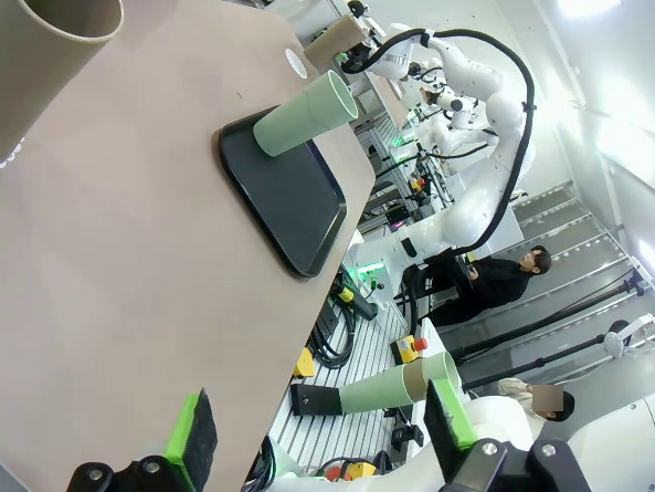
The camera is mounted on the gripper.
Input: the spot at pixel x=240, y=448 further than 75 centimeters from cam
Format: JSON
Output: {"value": false}
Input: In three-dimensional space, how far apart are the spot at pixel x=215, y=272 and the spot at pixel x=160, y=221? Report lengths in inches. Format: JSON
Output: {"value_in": 3.4}
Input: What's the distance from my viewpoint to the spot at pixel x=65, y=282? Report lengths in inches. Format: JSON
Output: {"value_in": 10.6}
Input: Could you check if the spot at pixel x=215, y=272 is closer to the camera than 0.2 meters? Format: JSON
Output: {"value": false}
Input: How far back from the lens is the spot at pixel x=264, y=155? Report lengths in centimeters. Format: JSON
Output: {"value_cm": 63.8}
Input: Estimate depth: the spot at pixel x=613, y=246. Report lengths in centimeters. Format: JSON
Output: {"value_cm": 370.8}
